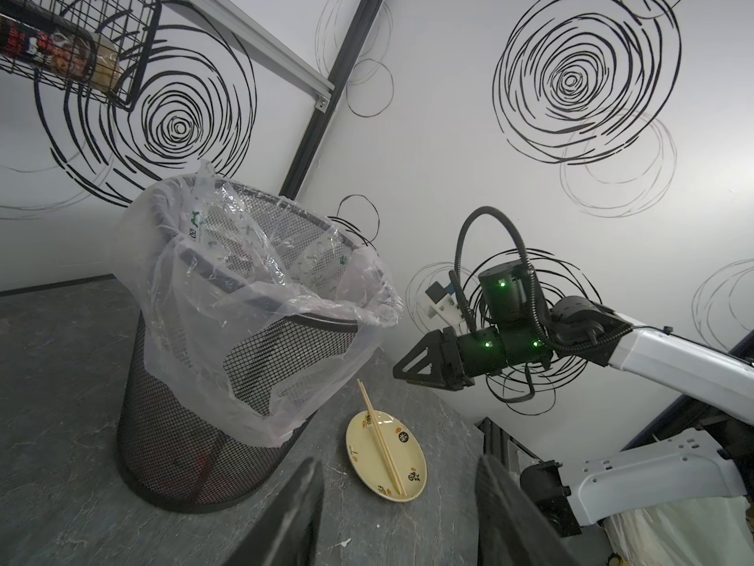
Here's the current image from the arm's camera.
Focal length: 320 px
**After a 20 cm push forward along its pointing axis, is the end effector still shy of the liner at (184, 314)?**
No

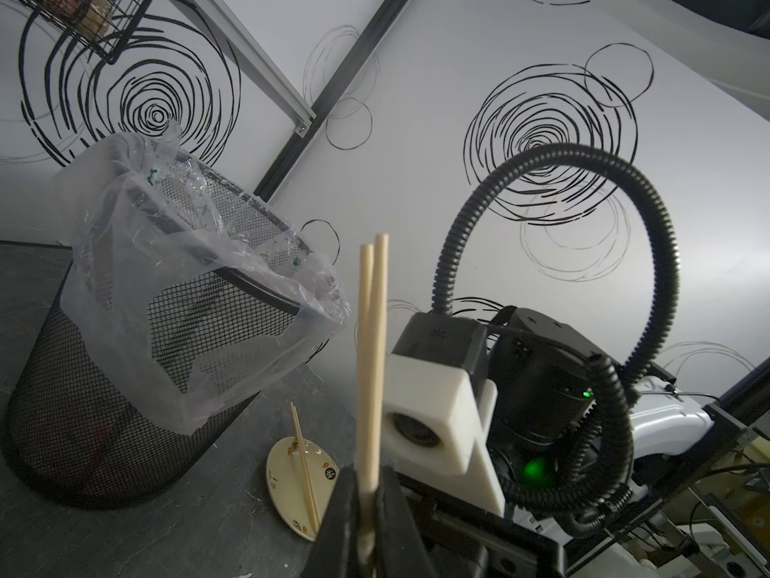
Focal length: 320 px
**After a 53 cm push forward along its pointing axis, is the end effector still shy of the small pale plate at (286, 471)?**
No

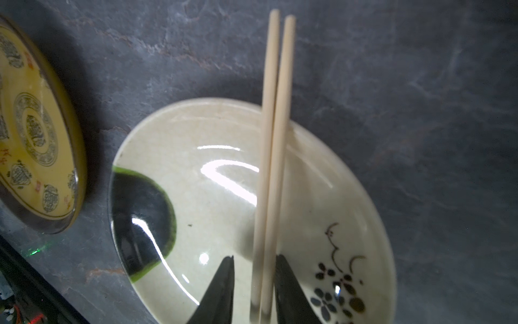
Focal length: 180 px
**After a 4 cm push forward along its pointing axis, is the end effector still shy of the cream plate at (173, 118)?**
No

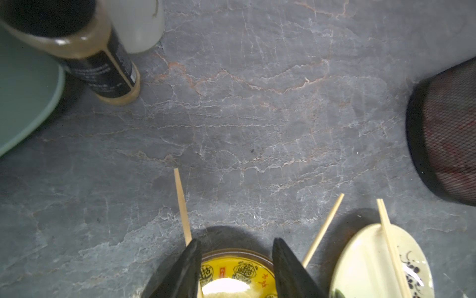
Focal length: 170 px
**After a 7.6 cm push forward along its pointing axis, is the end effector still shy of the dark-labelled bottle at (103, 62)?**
No

